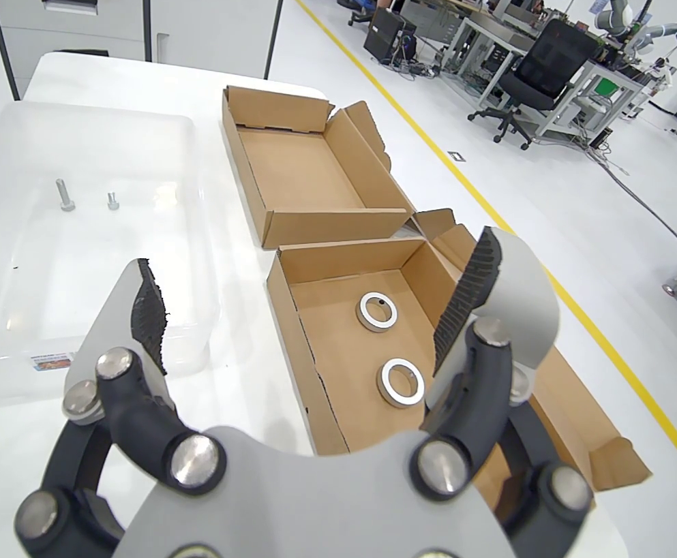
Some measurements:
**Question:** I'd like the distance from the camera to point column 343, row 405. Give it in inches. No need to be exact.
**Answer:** That's 14 inches.

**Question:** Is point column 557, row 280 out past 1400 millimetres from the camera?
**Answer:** yes

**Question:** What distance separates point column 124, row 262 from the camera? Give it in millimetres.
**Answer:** Approximately 349 millimetres.

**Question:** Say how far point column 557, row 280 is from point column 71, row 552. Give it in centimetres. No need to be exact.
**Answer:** About 233 centimetres apart.

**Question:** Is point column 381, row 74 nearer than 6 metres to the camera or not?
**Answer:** yes

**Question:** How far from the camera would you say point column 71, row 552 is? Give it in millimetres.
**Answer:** It's about 57 millimetres away.

